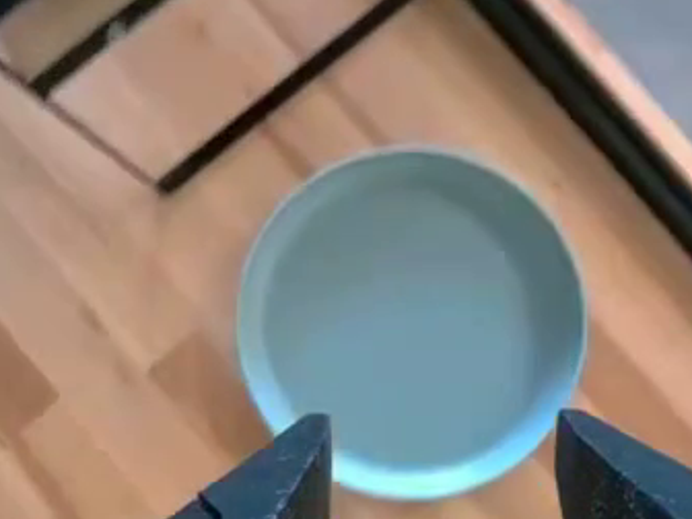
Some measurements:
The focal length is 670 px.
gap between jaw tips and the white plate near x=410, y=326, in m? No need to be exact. 0.27 meters
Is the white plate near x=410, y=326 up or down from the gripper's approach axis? down
